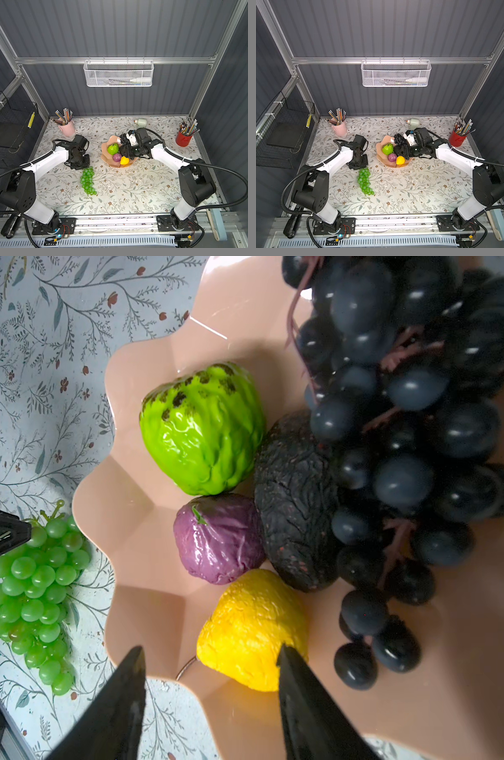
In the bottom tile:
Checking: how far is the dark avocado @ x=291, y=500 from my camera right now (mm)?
138 mm, roughly.

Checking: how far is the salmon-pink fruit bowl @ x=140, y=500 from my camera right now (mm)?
209 mm, roughly.

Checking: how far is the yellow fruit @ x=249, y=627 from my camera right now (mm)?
131 mm, roughly.

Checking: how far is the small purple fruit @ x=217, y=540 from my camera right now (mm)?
155 mm, roughly.

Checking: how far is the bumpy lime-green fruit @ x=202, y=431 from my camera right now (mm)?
142 mm, roughly.

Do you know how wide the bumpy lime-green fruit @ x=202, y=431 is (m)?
About 0.067 m, judging by the image.

